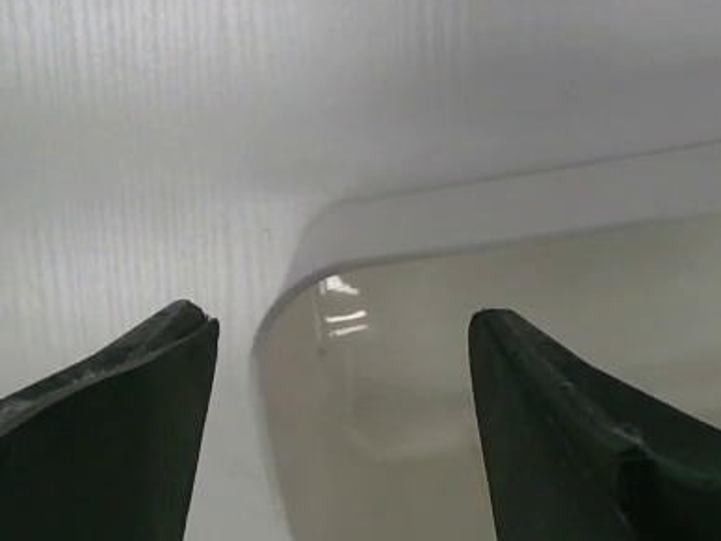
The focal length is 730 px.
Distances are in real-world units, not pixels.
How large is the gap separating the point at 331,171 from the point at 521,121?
0.065m

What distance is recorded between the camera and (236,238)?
251 millimetres

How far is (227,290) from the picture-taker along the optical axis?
257 mm

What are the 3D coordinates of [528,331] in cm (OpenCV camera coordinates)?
(2.8, 1.0, 12.2)

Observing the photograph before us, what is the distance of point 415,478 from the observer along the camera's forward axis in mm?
263

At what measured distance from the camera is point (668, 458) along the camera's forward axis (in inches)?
2.81

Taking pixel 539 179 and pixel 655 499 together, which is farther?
pixel 539 179

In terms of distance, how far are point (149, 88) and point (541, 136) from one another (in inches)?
5.15

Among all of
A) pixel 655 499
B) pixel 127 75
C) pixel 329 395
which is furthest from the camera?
pixel 329 395

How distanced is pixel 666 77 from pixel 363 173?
0.105 metres

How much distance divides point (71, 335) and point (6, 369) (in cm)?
2.8

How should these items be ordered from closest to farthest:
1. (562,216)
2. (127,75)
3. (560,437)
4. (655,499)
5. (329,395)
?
1. (655,499)
2. (560,437)
3. (562,216)
4. (127,75)
5. (329,395)

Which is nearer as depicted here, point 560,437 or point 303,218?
point 560,437

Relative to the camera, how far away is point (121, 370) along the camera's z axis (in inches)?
3.91

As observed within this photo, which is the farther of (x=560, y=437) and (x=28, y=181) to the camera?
(x=28, y=181)

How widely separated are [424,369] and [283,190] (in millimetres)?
82

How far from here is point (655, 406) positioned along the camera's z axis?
0.092 metres

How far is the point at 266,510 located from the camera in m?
0.285

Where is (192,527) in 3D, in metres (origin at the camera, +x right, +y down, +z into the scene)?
(-0.065, 0.099, 0.287)

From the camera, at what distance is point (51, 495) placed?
0.234 ft

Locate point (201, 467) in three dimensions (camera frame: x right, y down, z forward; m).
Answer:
(-0.060, 0.074, 0.279)

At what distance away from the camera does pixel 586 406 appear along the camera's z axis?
0.297 feet

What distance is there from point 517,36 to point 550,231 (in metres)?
0.071
